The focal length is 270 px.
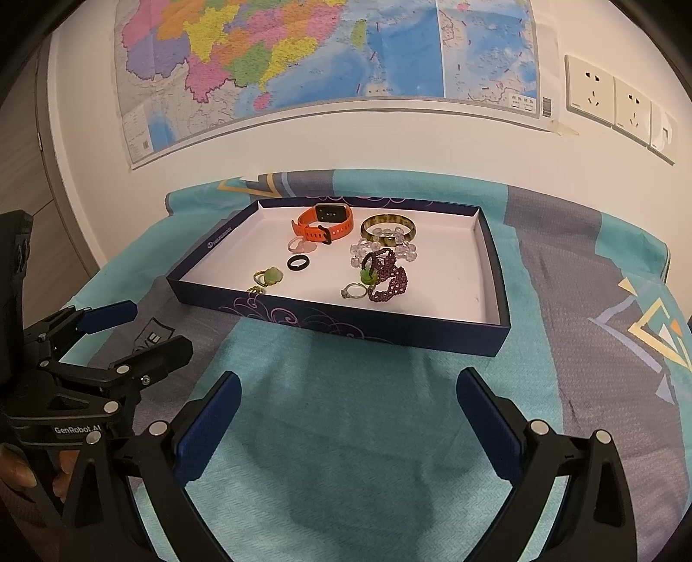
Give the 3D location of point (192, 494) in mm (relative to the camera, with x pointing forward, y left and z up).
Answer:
(105, 93, -117)

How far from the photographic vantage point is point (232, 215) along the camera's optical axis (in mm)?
397

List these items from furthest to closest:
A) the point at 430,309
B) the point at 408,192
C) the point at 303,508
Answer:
the point at 408,192, the point at 430,309, the point at 303,508

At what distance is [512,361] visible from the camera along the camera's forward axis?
0.156 m

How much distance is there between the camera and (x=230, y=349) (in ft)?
0.624

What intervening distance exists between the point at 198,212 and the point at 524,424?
0.578 m

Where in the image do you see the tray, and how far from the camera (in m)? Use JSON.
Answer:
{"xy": [346, 320], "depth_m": 0.176}

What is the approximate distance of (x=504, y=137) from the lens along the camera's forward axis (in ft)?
0.854

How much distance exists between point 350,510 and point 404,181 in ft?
1.206

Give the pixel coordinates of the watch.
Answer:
(325, 222)

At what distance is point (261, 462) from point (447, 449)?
105 mm

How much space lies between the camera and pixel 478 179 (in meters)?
0.311

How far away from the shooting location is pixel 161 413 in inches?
5.77

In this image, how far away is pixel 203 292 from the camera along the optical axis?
0.211m

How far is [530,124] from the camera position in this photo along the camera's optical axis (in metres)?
0.232

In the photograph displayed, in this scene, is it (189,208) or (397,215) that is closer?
(397,215)

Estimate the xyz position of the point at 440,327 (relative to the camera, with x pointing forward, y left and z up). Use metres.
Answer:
(0.156, -0.057, -0.017)

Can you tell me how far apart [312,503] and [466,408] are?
9.1cm

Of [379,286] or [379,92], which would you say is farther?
[379,92]
